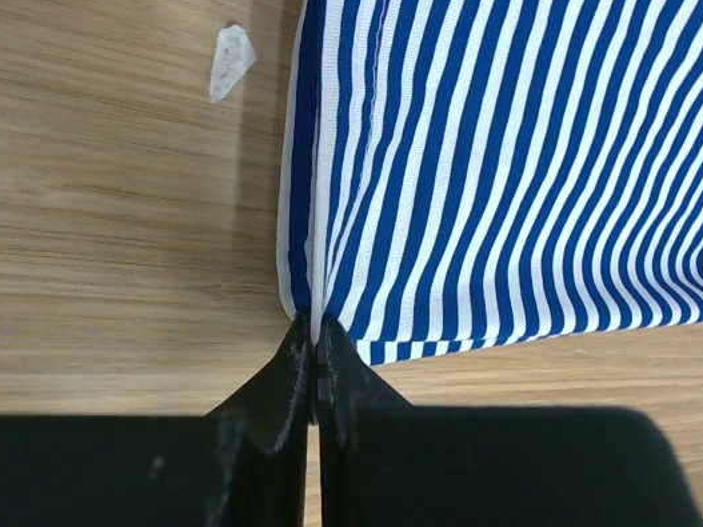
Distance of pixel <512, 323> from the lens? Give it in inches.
7.3 inches
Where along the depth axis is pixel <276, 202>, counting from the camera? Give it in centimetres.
13.4 centimetres
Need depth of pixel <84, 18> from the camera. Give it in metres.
0.098 metres
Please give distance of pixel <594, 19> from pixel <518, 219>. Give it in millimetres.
59 millimetres
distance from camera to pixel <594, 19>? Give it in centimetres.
14.4 centimetres
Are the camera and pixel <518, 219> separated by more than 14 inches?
no
